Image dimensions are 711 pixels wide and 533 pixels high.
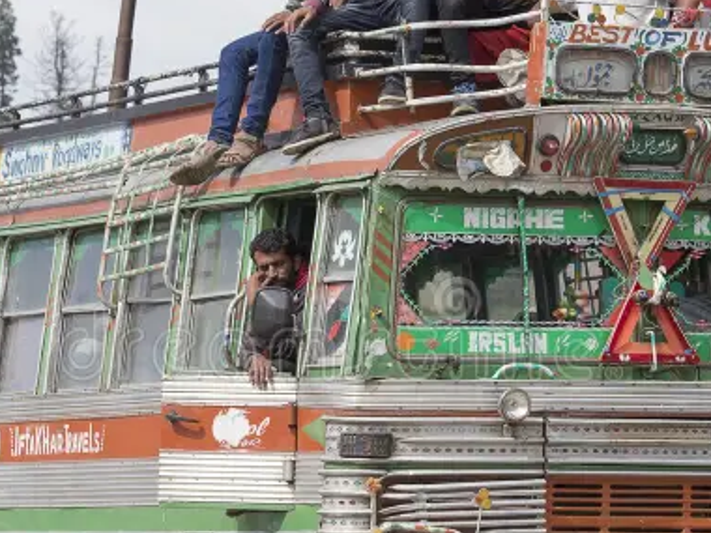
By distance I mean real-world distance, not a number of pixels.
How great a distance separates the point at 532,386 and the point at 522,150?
1.07m

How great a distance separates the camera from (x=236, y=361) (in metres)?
13.3

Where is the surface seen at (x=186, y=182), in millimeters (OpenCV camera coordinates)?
(-803, -399, 14062)

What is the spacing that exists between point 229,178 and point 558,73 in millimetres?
1852

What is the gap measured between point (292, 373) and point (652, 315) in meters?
1.58

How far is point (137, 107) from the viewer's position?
15726 millimetres

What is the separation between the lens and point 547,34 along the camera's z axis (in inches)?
503

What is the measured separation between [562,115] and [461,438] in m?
1.53

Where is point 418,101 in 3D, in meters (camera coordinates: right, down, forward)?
(0.28, -0.73, 13.12)

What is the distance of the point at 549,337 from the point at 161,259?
253cm

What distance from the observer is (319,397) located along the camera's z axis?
12577mm

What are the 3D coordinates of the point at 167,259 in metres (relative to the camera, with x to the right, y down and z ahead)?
(-0.90, -0.04, 14.19)

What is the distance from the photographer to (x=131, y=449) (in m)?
14.3

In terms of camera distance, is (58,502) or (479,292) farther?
(58,502)

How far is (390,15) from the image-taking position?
45.9 ft

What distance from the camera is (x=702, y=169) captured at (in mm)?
12949

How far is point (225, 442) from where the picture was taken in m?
13.1

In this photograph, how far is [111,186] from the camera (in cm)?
1513

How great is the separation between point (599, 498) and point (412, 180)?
1.56 meters
